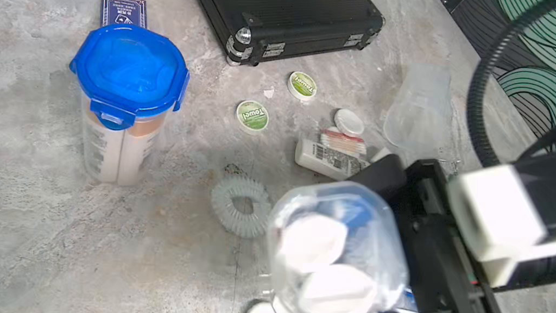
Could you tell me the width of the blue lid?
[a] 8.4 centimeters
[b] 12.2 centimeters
a
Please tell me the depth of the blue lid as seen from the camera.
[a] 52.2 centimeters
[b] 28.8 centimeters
b
